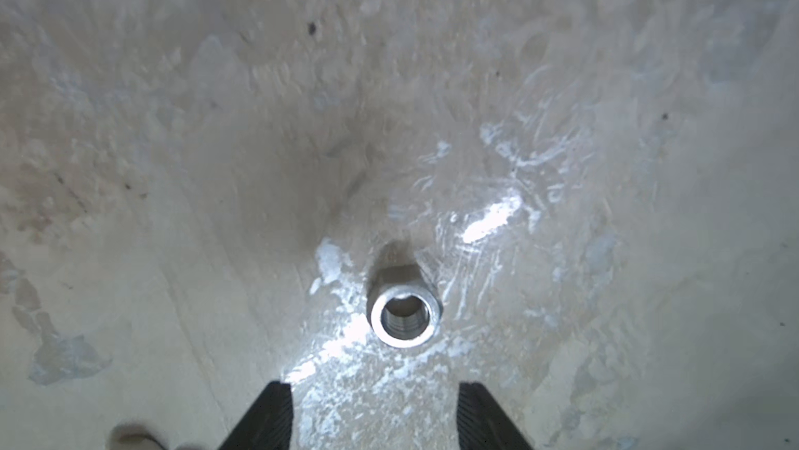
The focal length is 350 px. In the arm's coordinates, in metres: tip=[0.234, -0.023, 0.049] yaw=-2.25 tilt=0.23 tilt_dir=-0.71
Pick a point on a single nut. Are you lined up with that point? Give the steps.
Single nut: at (402, 316)
Spot straight below the gripper: (376, 341)
Offset right in the image: about 0.010 m
Offset up in the image: about 0.004 m
Image right, in the arm's axes = (cos(yaw), sin(yaw)) = (cos(-2.25), sin(-2.25)) = (-0.628, -0.778)
Image up, in the arm's axes = (-sin(yaw), cos(yaw)) = (0.778, -0.628)
Move = offset right * image right + offset up * image up = 0.010 * (-0.628, -0.778) + 0.004 * (0.778, -0.628) = (-0.003, -0.010) m
Target = tip + move = (0.234, -0.023) + (-0.003, -0.010) = (0.231, -0.033) m
Length of the move = sqrt((-0.003)^2 + (-0.010)^2) = 0.010 m
Lined up (within 0.02 m)? 0.010 < 0.02, so yes
